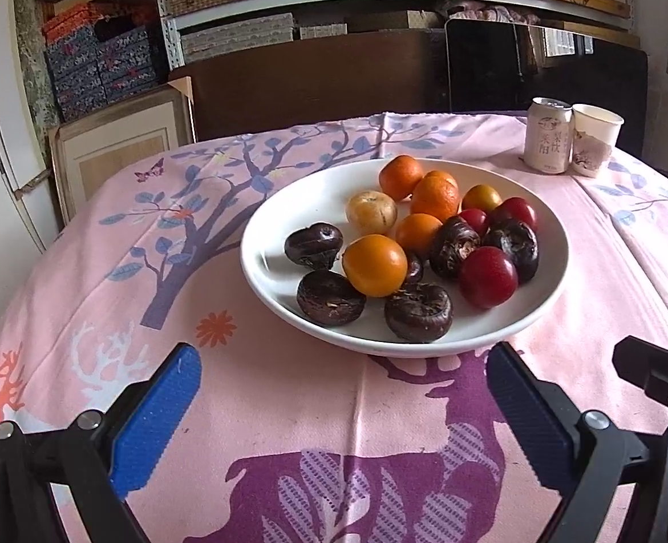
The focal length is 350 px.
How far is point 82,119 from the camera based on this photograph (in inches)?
38.57

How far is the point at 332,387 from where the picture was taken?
0.199 metres

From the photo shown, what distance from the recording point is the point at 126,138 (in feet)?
3.330

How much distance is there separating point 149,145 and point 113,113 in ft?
0.673

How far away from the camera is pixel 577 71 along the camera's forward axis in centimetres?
89.9

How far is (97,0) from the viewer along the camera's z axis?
851 millimetres

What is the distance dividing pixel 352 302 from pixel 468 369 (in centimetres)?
8.2

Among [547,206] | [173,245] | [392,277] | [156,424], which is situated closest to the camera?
[156,424]

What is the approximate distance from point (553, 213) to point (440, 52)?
1.000 metres

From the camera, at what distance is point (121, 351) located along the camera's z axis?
230mm

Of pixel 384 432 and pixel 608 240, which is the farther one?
pixel 608 240

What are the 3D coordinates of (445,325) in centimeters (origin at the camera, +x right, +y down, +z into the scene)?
(6.3, 3.1, 19.2)

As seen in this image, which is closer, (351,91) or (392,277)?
(392,277)

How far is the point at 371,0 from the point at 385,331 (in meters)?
1.281

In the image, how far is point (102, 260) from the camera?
1.054 feet

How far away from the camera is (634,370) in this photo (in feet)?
0.315

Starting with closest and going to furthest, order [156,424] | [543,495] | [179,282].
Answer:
[156,424] < [543,495] < [179,282]

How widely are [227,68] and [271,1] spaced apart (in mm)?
273

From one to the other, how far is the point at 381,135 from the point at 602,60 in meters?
1.175

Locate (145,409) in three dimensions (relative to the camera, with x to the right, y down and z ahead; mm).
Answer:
(-48, 36, 76)

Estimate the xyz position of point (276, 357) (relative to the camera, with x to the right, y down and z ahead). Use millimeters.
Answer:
(-37, 55, 220)

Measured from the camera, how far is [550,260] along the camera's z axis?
220 mm

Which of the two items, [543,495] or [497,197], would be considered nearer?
[543,495]
